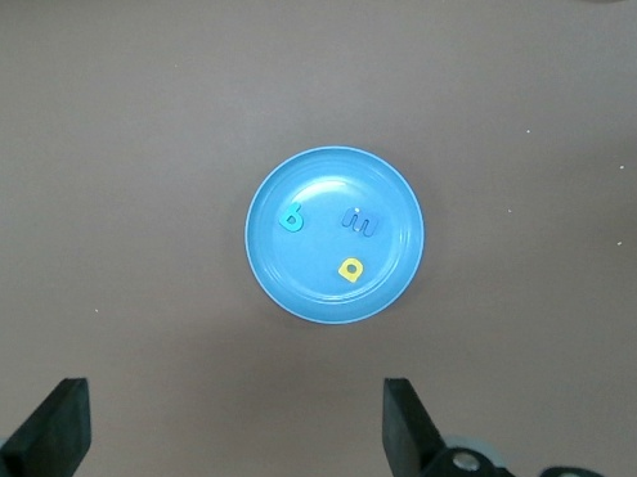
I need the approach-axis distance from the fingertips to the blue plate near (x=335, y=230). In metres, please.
0.405 m
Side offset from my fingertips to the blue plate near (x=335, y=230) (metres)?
0.085 m right
